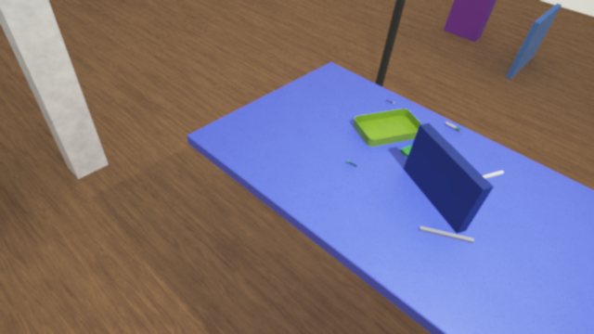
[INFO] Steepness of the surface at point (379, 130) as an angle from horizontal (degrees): 0 deg
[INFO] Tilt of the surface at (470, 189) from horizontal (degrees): 90 deg
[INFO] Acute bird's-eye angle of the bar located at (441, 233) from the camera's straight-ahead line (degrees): 80 deg
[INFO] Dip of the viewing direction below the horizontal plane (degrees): 43 deg
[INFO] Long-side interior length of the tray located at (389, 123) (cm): 16.9 cm
